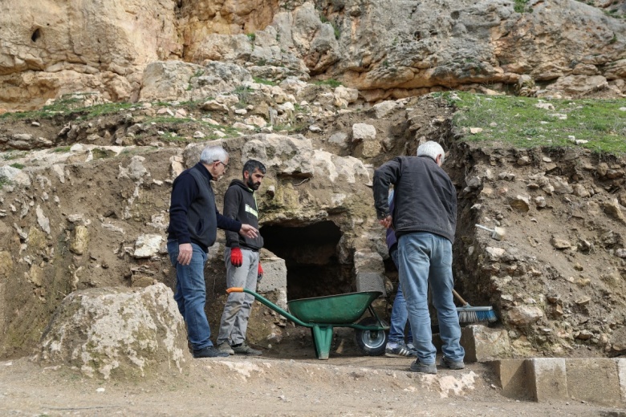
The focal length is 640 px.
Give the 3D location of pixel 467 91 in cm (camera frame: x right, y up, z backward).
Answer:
(337, 256, -1391)

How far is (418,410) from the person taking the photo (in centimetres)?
375

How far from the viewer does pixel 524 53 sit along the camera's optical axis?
13828 mm

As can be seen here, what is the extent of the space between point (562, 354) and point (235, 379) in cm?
292

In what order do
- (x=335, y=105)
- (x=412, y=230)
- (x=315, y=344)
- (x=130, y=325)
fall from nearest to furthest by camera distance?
(x=130, y=325), (x=412, y=230), (x=315, y=344), (x=335, y=105)

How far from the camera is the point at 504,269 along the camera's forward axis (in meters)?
5.66

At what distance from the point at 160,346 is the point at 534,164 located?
4604mm

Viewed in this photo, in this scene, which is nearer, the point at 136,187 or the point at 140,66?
the point at 136,187

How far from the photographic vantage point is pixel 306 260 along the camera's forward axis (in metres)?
8.70

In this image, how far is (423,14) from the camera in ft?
46.9

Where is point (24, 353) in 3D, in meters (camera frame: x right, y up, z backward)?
(-2.66, -1.33, -5.87)

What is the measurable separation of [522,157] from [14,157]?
6.83 metres

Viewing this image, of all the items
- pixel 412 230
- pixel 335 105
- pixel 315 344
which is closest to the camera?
pixel 412 230

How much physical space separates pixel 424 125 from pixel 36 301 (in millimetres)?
5097

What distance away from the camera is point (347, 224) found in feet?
23.9

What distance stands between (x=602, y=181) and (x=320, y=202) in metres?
3.04

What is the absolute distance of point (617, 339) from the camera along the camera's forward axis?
554 cm

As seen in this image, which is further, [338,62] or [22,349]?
[338,62]

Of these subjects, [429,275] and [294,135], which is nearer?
[429,275]

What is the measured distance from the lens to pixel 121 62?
14508mm

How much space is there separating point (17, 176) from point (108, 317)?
3.55 m

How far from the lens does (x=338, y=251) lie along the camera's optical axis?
7445mm

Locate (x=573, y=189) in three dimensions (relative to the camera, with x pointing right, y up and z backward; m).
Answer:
(2.71, 0.20, -6.64)
